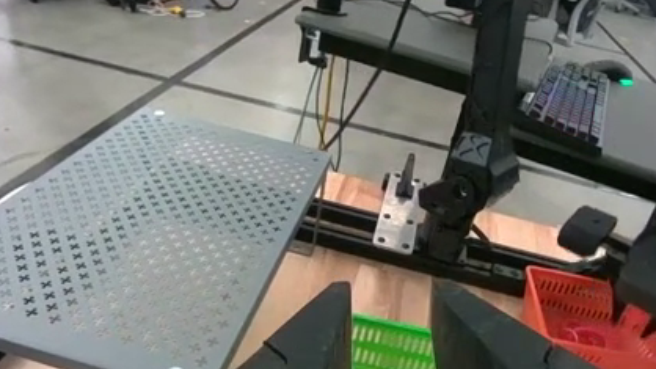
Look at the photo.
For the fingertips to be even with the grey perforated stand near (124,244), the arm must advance ten inches.
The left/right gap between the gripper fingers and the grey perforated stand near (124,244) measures seven inches left.
